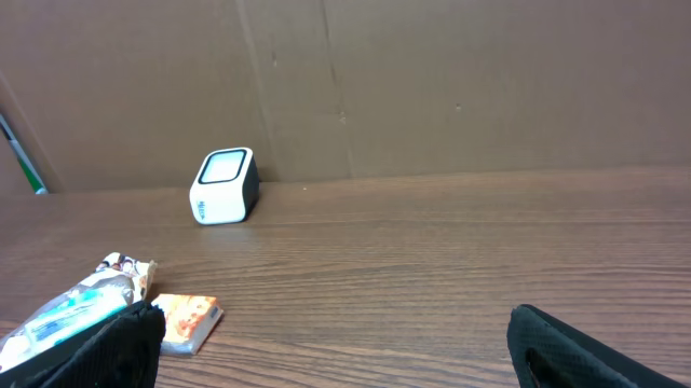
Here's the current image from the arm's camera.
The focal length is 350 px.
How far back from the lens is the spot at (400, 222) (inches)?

19.1 inches

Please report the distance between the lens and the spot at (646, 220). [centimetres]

40.7 centimetres

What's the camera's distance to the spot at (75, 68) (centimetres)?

70.9 centimetres

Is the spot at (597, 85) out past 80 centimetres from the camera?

no

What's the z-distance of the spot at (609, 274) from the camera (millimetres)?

340 millimetres

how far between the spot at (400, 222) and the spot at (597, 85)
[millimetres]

343 millimetres

